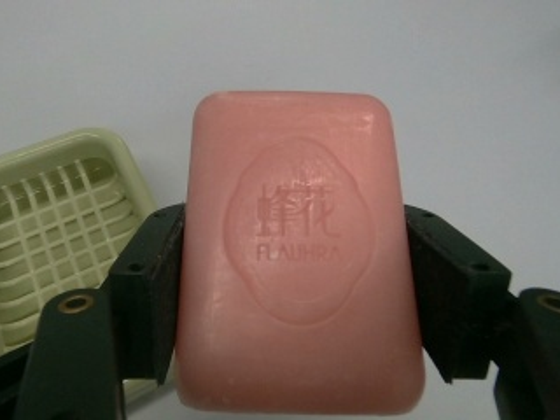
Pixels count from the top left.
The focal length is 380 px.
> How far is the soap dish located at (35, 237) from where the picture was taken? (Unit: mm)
165 mm
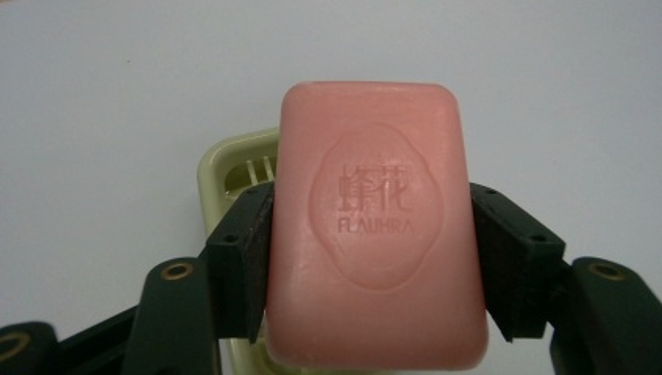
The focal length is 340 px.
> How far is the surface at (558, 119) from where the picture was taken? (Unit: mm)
228 mm
